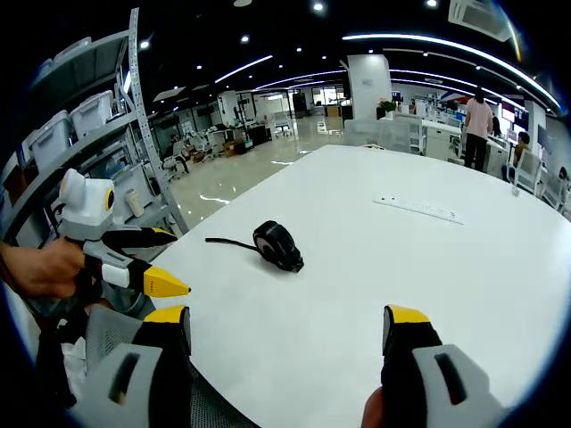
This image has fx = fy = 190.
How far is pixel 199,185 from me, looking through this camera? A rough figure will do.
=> roughly 3.22m
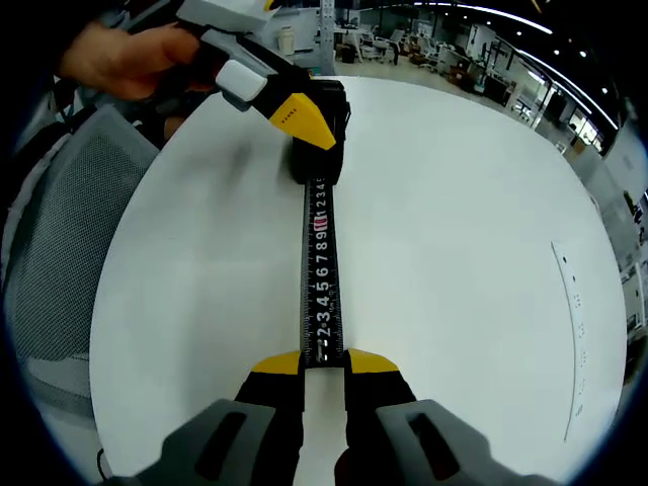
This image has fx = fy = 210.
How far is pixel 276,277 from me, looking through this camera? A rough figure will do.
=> roughly 0.15m
